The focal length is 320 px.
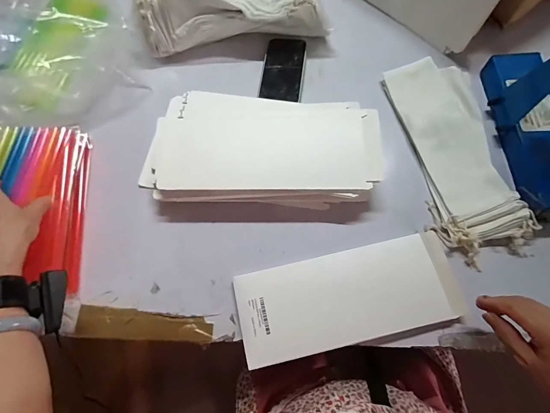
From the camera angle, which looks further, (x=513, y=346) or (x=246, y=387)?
(x=246, y=387)

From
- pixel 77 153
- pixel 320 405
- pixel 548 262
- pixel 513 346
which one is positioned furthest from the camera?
pixel 77 153

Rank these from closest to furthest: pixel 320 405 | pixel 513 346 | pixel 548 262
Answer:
pixel 513 346 < pixel 320 405 < pixel 548 262

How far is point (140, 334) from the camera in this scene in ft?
1.478

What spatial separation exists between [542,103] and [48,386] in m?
0.767

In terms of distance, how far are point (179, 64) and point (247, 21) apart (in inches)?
6.12

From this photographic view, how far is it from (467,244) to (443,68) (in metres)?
0.330

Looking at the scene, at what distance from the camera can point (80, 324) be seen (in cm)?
46.6

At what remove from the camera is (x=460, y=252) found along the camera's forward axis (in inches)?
18.60

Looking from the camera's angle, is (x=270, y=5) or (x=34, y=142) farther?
(x=270, y=5)

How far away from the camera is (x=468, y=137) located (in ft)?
1.689

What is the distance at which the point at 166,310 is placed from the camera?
1.530 feet

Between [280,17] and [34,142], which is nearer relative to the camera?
[34,142]

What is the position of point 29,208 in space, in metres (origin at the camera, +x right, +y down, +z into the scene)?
(-0.316, 0.002, 0.413)

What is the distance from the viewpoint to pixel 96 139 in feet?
1.843

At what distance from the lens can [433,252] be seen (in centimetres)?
46.6

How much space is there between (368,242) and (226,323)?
242 millimetres

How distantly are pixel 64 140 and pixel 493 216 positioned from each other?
668 millimetres

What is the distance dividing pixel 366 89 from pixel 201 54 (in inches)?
12.95

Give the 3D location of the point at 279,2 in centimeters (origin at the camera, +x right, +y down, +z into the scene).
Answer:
(0.8, -36.3, 57.3)

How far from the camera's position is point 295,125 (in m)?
0.517

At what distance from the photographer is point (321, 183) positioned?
19.03 inches

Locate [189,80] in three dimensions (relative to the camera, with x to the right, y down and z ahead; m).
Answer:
(-0.162, -0.239, 0.611)
